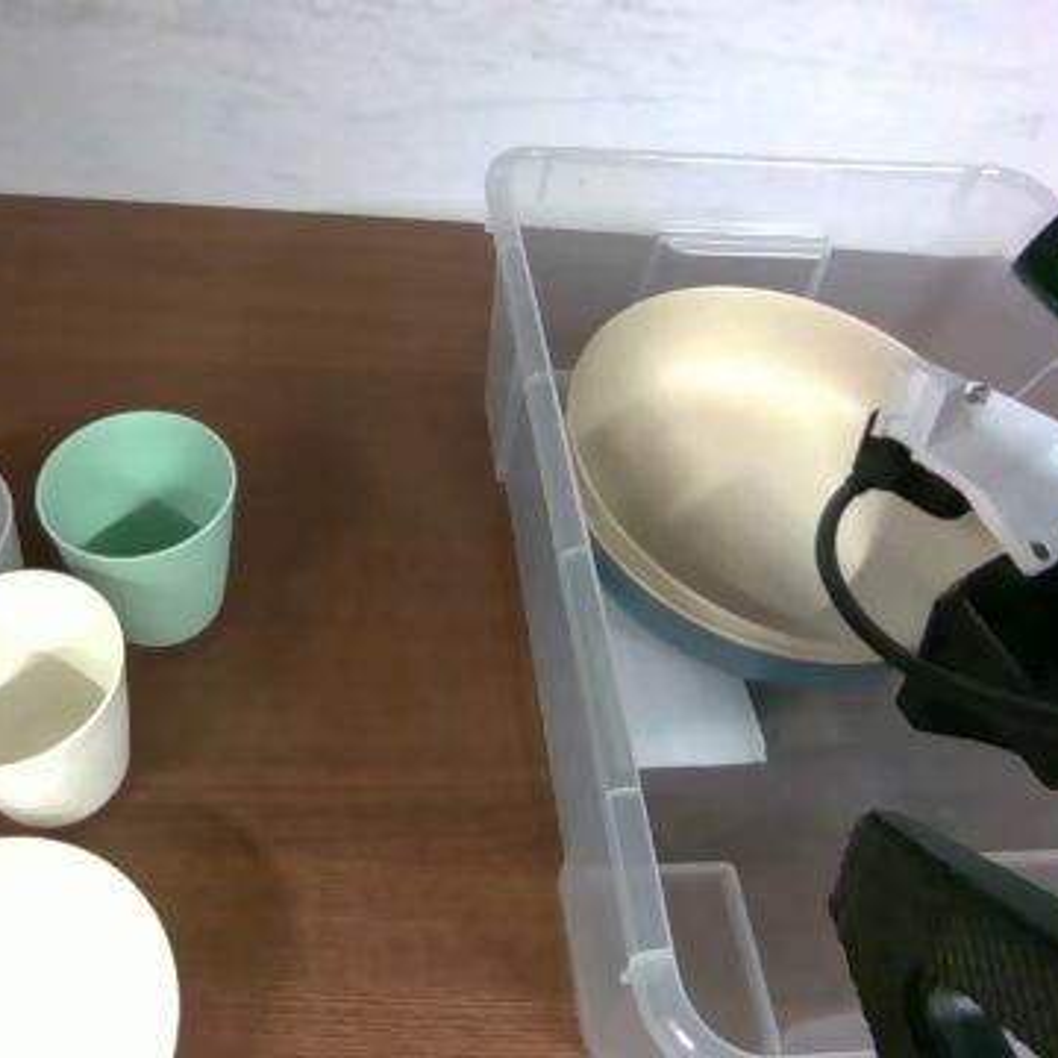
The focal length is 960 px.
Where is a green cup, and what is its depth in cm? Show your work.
Position in the image: (139, 471)
Endpoints: (135, 412), (135, 642)
Apparent size = 642 − 412 = 230 px
Real size ≈ 9.6 cm
Distance from the camera = focal length × real size / apparent size = 960 × 9.6 / 230 = 40.1 cm
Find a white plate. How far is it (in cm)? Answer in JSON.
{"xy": [48, 985], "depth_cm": 33.3}
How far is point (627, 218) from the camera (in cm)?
46.8
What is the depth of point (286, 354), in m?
0.545
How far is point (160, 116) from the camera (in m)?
0.580
